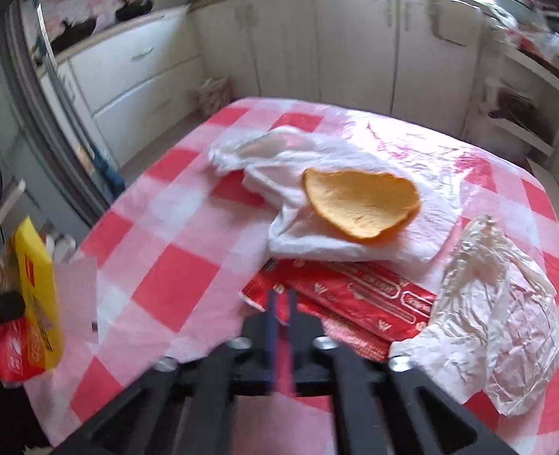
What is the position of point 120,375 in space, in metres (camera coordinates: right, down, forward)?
(-0.112, 0.102, 0.115)

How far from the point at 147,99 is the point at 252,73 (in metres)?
0.595

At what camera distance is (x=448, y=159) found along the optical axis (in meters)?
0.214

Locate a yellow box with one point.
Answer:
[36, 273]

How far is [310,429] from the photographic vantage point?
0.304 feet

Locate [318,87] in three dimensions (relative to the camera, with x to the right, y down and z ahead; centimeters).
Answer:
(19.6, -72.5, 107.5)

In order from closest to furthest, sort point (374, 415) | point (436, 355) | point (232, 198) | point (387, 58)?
1. point (374, 415)
2. point (436, 355)
3. point (232, 198)
4. point (387, 58)

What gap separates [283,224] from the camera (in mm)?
177

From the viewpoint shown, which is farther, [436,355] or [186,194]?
[186,194]

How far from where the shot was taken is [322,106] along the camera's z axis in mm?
308

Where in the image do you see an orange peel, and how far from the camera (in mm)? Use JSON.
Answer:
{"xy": [361, 203], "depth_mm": 165}

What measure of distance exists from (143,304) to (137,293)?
0.040ft

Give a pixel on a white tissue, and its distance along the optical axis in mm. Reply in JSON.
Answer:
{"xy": [252, 149], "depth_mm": 225}

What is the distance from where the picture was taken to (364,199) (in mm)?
167

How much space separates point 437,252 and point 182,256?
0.640 feet

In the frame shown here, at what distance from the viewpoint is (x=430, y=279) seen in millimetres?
138

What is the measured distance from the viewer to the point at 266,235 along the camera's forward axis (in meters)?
0.178

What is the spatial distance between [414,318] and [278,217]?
0.122 meters

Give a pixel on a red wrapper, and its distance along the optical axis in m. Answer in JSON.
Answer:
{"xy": [361, 304], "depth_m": 0.137}

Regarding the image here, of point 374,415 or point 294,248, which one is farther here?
point 294,248

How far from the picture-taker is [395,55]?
0.749 m
